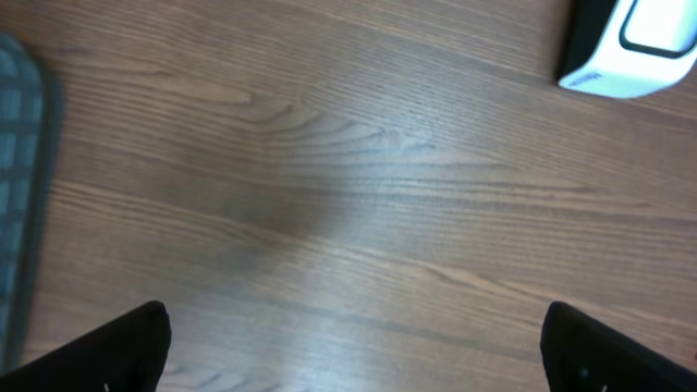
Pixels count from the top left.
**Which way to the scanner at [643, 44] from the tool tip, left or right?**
Right

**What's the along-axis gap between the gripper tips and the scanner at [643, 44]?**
Approx. 25.9 cm

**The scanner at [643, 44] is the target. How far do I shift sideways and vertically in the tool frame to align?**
Right 25.2 cm, up 5.8 cm

